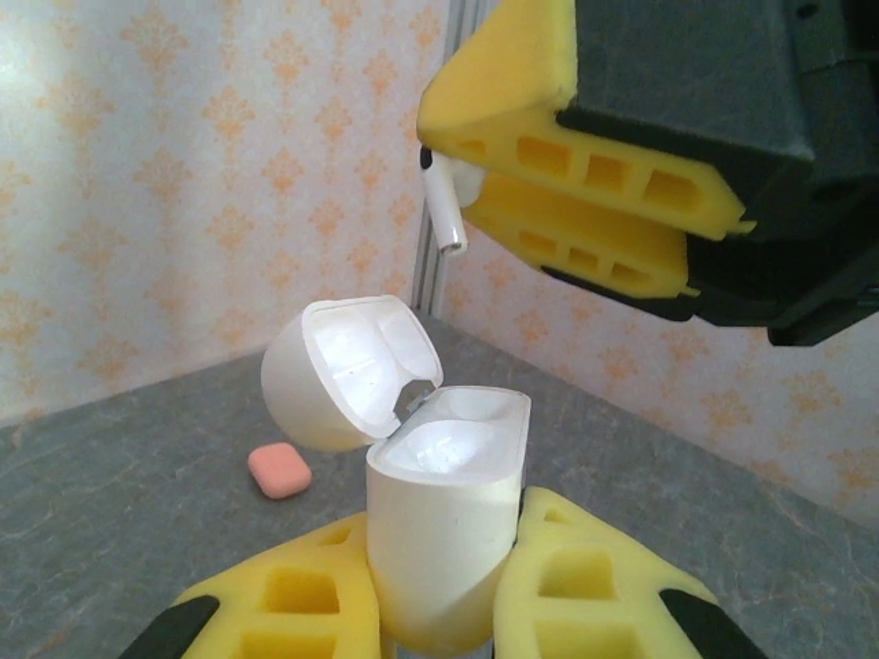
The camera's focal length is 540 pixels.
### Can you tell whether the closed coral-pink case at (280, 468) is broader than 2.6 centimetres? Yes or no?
yes

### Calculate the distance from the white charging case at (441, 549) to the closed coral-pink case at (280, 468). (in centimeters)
It comes to 44.2 centimetres.

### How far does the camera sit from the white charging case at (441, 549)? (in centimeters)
Roughly 6.5 centimetres from the viewpoint.

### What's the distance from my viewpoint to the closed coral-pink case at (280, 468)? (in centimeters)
Somewhere near 47.5 centimetres.

